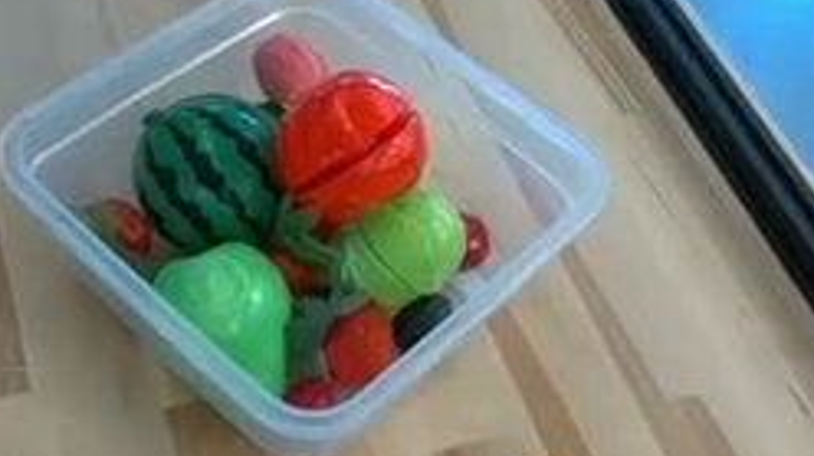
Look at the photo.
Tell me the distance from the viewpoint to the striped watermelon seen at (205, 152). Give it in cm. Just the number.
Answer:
39.3
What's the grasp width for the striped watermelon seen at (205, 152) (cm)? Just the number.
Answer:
5.2
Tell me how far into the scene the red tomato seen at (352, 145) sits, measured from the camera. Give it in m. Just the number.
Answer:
0.375
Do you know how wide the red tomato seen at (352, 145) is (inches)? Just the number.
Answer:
2.1
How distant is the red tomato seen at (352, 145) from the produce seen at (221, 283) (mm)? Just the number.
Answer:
67
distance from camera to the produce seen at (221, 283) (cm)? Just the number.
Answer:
37.3
